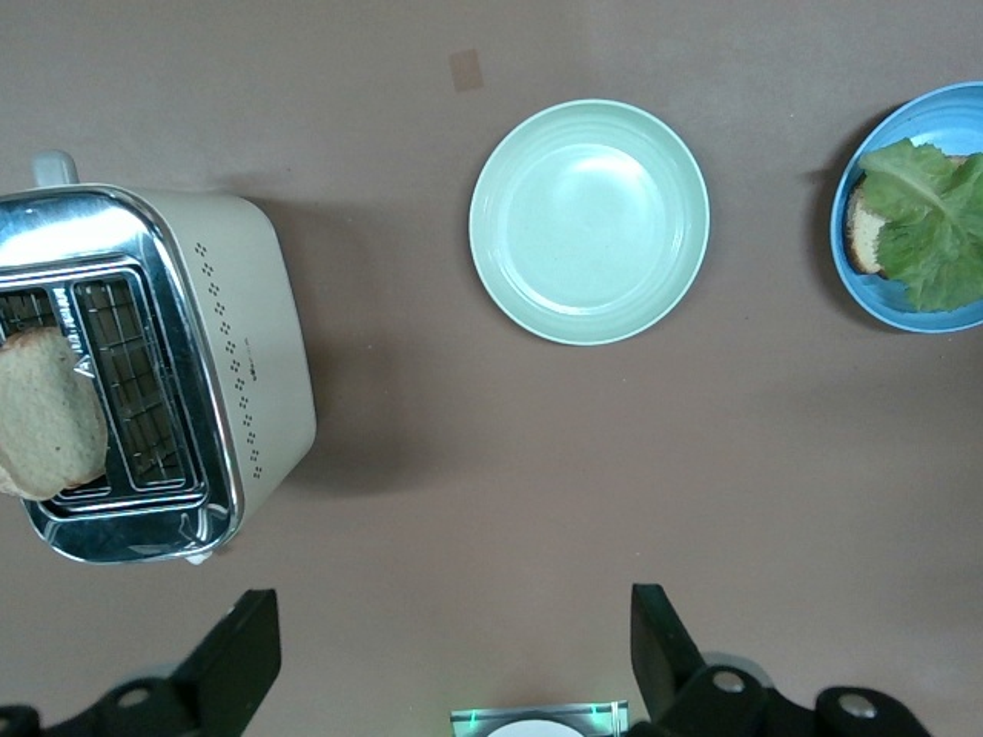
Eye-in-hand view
Operator: Between the toaster and the image centre, which has the larger pixel x-coordinate, the centre or the object?
(a) the centre
(b) the object
Robot: a
Operator: Which of the gripper's sides, right or left, faces away from the toaster from the wrist camera's view?
(a) left
(b) right
Robot: b
